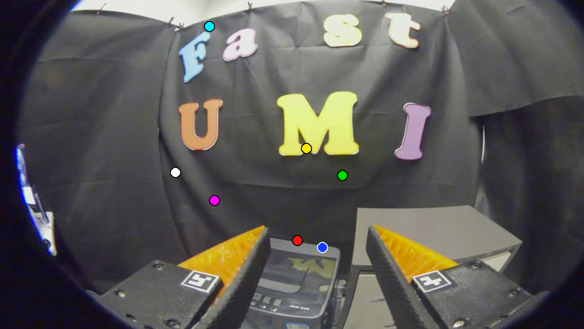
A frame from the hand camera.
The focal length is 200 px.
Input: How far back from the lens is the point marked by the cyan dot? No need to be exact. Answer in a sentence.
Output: The point marked by the cyan dot sits 45 cm from the camera.
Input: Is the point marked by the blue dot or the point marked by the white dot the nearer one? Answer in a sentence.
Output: In this photo, of the point marked by the blue dot and the point marked by the white dot, the one closer to the camera is the point marked by the blue dot.
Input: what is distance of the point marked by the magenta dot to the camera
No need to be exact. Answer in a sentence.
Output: Relative to the camera, the point marked by the magenta dot sits at a depth of 53 cm.
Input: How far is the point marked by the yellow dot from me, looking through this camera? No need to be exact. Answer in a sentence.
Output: The point marked by the yellow dot appears at a camera distance of 43 cm.
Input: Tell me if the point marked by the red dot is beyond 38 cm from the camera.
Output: Yes.
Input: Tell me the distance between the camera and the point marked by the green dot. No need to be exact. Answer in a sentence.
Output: The depth of the point marked by the green dot is 42 cm.
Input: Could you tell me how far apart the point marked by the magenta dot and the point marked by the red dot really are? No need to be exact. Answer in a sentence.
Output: The point marked by the magenta dot and the point marked by the red dot sit about 25 cm from each other.
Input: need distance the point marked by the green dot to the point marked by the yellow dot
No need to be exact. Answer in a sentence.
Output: The straight-line distance between the point marked by the green dot and the point marked by the yellow dot is 10 cm.
